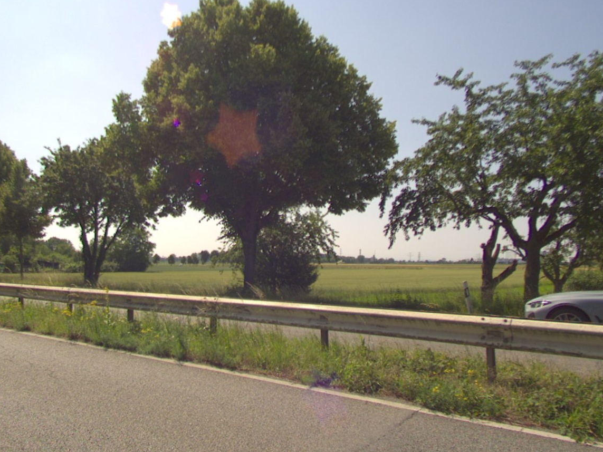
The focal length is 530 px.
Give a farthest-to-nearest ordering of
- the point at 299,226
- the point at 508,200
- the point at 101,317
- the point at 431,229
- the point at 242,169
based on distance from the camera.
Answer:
the point at 299,226 → the point at 242,169 → the point at 431,229 → the point at 508,200 → the point at 101,317

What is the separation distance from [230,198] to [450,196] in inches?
459

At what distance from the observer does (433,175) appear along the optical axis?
18.3 m

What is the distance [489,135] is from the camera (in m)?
17.1

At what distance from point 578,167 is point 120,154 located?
57.3 feet

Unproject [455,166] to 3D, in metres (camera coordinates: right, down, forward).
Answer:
(5.16, -1.98, 19.22)

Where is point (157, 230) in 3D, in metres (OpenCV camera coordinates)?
(-9.09, 0.29, 32.26)

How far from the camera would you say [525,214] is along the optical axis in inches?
680

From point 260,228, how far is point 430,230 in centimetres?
827

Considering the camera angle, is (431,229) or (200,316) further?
(431,229)

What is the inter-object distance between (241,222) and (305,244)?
11.4m

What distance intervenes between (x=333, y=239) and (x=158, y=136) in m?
20.6

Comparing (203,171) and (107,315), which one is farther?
(203,171)

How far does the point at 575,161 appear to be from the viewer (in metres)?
17.7

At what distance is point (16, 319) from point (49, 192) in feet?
78.3

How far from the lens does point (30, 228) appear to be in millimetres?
40921

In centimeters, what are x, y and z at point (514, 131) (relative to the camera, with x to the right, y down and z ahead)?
(611, -268, 1672)

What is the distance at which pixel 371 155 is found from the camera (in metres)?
25.3

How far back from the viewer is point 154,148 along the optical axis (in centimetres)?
2341

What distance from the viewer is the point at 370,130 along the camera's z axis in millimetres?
24642

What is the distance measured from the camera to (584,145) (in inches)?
610

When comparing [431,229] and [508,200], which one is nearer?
[508,200]

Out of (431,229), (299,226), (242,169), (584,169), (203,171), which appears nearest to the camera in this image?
(584,169)
